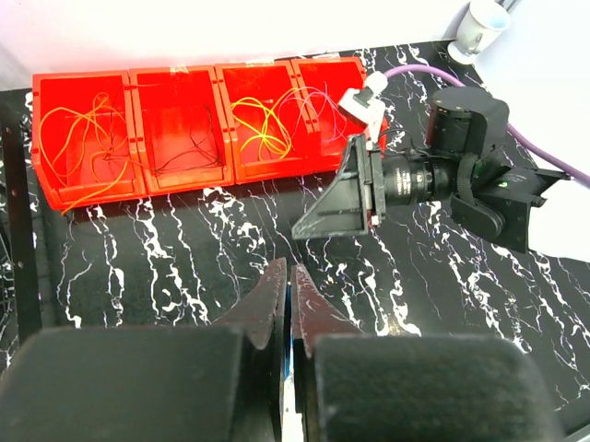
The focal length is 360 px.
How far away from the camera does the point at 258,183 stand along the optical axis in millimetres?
562

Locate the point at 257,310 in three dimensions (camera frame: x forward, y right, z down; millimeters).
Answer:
(92, -10, 22)

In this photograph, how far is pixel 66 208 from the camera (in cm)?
45.2

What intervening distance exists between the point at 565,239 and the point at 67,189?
54.8 cm

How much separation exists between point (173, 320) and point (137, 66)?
41.5 centimetres

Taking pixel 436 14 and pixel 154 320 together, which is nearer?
pixel 154 320

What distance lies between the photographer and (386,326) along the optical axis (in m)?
0.51

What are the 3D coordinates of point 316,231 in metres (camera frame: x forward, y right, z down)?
(0.384, 0.022, 0.008)

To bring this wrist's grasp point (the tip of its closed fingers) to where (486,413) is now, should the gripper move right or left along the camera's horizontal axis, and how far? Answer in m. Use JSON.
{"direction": "right", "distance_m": 0.018}

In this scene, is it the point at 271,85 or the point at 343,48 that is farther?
the point at 343,48

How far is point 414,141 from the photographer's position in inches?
25.72

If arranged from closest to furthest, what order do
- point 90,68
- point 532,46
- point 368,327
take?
point 368,327
point 90,68
point 532,46

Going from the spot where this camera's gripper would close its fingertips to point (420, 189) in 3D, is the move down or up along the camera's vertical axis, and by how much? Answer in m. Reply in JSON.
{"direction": "up", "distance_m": 0.057}

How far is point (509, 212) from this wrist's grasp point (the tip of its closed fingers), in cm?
27.0

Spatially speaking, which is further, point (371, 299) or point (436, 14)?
point (436, 14)

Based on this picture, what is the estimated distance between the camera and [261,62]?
0.56 metres

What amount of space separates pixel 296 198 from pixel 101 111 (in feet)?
1.06

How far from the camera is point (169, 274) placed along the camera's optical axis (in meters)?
0.48

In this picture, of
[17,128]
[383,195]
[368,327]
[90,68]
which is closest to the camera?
[368,327]

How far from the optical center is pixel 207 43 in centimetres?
59.0

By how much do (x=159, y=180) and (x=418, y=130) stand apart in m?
0.47

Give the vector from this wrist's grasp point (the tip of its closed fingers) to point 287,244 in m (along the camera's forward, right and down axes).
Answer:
(0.382, -0.012, 0.010)

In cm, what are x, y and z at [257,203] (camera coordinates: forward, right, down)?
(54.8, -5.9, -3.3)

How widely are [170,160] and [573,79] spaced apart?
71.4 cm

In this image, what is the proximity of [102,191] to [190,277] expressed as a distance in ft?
0.53

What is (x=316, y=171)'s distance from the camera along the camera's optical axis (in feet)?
1.83

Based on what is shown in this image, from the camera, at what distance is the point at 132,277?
1.551 ft
